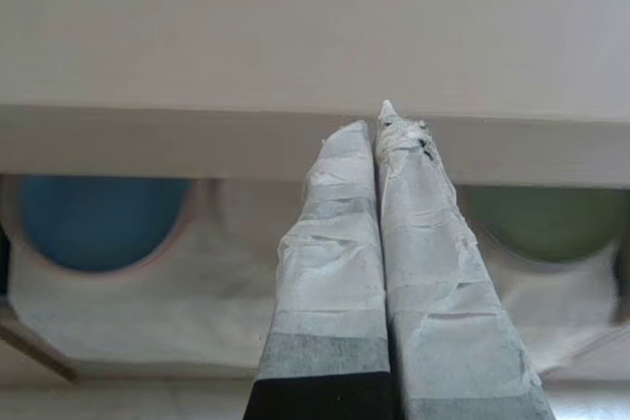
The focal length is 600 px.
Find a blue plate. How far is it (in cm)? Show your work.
Pixel: (101, 218)
Edges: (21, 223), (174, 226)
Size in pixels = √((174 − 21)² + (226 − 223)²) = 153 px
Physical size ≈ 17.6 cm
Depth = focal length × physical size ÷ size in pixels = 600 × 17.6 ÷ 153 = 69.0 cm
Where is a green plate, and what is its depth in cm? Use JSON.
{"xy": [552, 218], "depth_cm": 76.1}
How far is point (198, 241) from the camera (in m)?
0.734
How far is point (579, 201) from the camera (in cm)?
76.9
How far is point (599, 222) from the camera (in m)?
0.748
